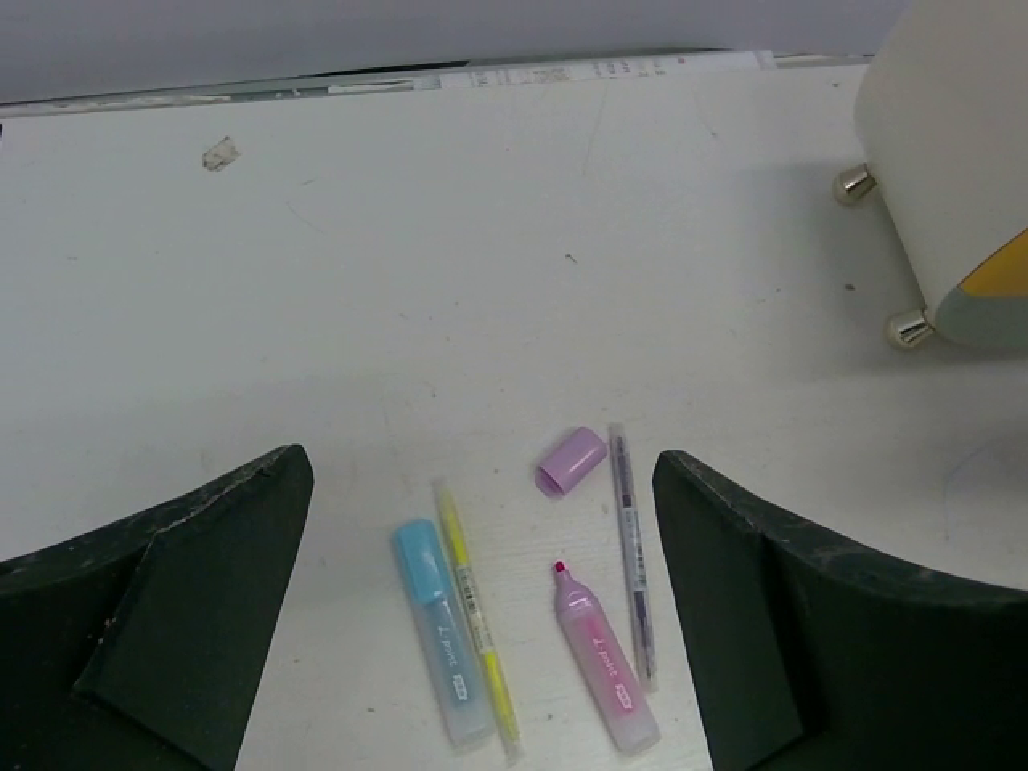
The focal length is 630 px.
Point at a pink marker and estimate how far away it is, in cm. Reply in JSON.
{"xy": [615, 689], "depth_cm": 33.1}
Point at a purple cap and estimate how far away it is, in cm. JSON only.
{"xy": [575, 456], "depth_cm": 37.5}
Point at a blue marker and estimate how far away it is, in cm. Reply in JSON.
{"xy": [452, 657], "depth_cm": 33.4}
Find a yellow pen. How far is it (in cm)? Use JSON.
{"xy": [447, 509], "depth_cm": 37.2}
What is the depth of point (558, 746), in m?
0.330
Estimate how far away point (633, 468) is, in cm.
39.1
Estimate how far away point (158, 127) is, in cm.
46.5
